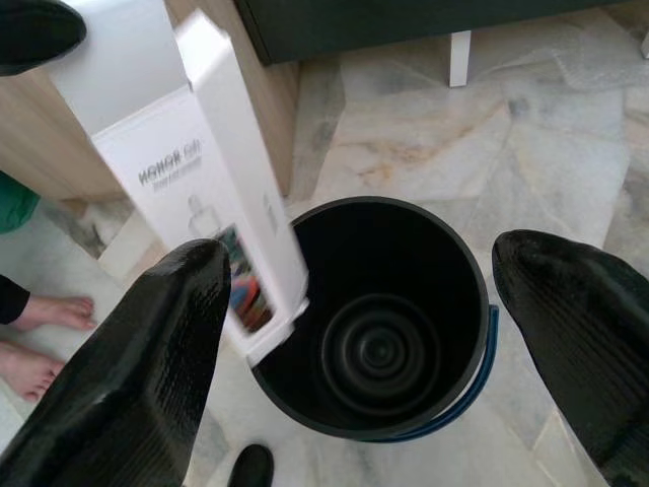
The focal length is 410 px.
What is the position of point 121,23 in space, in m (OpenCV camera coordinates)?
(-0.091, -0.097, 0.186)

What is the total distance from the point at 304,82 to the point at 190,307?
42.96 inches

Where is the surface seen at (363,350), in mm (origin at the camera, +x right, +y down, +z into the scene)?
(76, 201, 732)

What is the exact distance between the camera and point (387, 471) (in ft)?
2.131

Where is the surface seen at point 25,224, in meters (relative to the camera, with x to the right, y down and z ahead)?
(-0.787, -0.035, 1.096)

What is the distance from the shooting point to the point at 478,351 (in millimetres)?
419

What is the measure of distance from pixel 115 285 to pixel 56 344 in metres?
0.172

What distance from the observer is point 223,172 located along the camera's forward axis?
0.272m

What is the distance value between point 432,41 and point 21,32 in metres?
1.059

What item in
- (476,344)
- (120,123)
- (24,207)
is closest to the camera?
(120,123)

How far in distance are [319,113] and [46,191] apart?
2.191 feet

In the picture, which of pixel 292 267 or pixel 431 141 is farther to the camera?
pixel 431 141

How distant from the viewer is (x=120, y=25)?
18.7 centimetres

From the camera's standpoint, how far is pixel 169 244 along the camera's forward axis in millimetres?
271

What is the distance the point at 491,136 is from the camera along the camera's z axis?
87.8 centimetres

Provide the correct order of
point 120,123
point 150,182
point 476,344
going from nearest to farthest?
point 120,123
point 150,182
point 476,344

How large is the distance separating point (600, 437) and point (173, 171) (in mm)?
234

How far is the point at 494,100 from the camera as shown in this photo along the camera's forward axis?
0.915m

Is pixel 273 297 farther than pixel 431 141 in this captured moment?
No

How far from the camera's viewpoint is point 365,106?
998 mm

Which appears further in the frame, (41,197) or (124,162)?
(41,197)

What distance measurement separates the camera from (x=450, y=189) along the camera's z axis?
33.36 inches

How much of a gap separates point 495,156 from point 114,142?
807 mm
